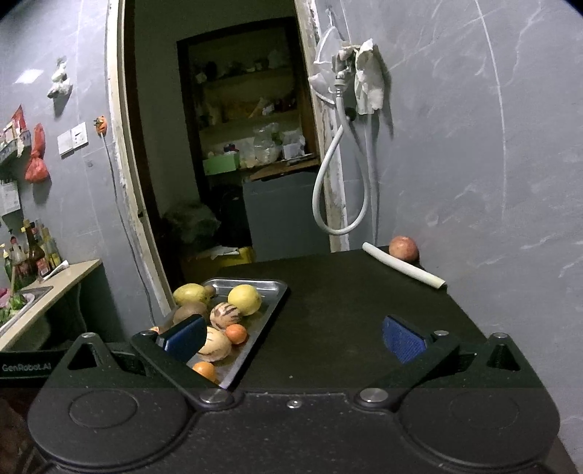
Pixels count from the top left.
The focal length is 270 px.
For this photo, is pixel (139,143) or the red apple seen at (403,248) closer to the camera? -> the red apple seen at (403,248)
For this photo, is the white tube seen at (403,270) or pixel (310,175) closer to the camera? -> the white tube seen at (403,270)
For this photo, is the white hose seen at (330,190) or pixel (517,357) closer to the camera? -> pixel (517,357)
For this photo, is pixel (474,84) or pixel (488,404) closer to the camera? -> pixel (488,404)
